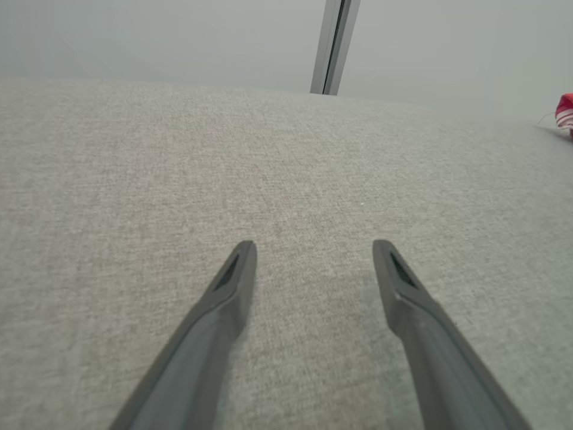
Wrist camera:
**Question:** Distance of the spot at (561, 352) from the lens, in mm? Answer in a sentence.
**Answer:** In camera coordinates, the spot at (561, 352) has a depth of 97 mm.

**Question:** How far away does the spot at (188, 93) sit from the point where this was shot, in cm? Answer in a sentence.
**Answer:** Looking through the camera, the spot at (188, 93) is about 24.6 cm away.

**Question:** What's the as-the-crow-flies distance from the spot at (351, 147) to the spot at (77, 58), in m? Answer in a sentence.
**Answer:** A straight line from the spot at (351, 147) to the spot at (77, 58) would be 0.529 m long.

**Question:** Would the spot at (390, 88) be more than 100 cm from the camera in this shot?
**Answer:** nope

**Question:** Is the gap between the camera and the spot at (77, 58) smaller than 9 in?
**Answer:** nope

